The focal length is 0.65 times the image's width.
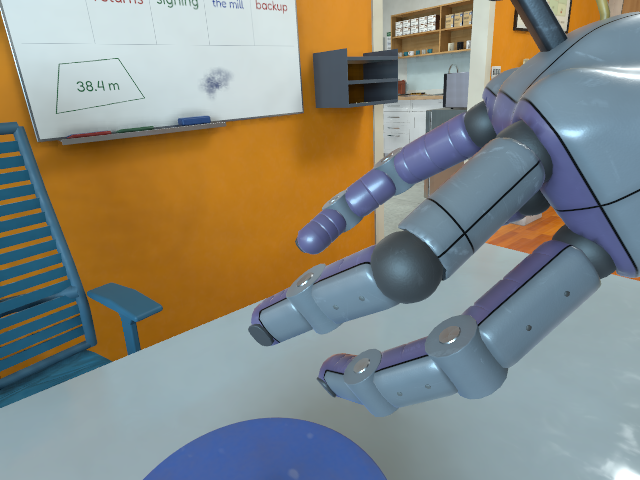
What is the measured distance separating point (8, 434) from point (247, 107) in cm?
157.6

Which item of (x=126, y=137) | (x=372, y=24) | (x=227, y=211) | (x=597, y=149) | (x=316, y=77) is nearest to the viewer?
(x=597, y=149)

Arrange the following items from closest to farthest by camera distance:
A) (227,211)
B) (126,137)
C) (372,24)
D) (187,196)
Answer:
1. (126,137)
2. (187,196)
3. (227,211)
4. (372,24)

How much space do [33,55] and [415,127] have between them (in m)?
4.789

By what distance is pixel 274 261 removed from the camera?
7.062 ft

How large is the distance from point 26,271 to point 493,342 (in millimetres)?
1140

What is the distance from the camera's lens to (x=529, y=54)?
334.3cm

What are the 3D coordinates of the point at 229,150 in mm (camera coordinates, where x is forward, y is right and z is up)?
(1851, -398, 393)

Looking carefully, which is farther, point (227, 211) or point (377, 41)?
point (377, 41)

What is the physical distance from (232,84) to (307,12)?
0.533 meters

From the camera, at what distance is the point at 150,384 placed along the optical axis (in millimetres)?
561

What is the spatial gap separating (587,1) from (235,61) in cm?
370.9

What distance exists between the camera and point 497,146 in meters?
0.138

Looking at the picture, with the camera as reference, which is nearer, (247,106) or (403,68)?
(247,106)

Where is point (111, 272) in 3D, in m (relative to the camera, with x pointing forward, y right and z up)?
(1.643, -0.814, -0.127)

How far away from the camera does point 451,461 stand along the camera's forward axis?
421 millimetres

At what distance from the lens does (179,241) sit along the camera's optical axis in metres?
1.796

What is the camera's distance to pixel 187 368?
58.9 centimetres

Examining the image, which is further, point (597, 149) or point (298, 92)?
point (298, 92)

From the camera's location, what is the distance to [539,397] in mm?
497

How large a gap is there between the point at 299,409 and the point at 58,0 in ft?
4.940

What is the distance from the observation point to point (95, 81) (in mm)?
1451

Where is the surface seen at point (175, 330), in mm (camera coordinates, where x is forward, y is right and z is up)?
(1878, -645, -404)
